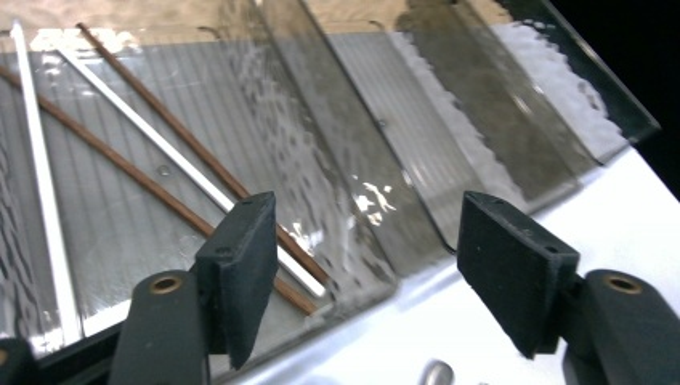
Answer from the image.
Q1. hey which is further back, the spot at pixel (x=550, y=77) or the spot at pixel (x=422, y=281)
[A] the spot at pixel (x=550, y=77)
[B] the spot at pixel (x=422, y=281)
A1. [A] the spot at pixel (x=550, y=77)

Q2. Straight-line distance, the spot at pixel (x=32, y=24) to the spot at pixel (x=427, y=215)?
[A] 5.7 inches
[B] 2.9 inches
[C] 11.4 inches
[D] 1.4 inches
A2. [C] 11.4 inches

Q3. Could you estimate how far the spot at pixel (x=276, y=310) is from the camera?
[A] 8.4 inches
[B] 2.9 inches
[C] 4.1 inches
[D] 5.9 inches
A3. [A] 8.4 inches

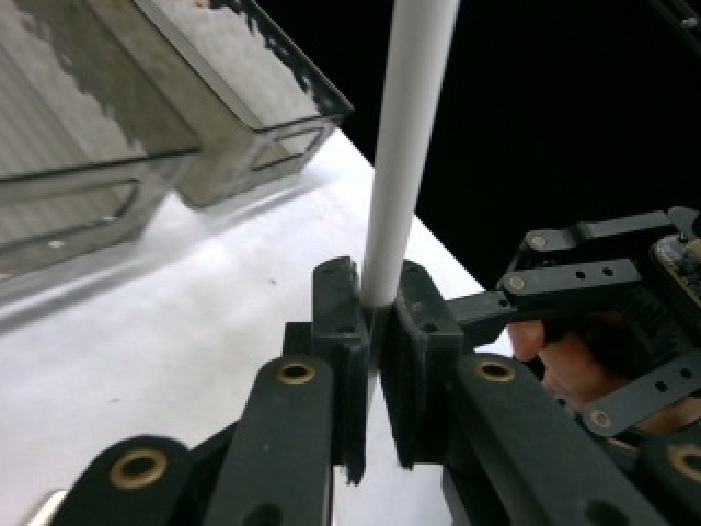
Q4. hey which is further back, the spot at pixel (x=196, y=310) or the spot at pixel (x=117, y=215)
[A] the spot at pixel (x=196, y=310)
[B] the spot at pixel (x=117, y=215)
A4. [A] the spot at pixel (x=196, y=310)

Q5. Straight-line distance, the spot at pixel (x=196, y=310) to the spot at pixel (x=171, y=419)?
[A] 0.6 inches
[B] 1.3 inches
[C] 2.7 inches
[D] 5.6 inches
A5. [C] 2.7 inches

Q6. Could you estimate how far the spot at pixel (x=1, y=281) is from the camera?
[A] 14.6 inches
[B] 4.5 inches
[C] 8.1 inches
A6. [C] 8.1 inches

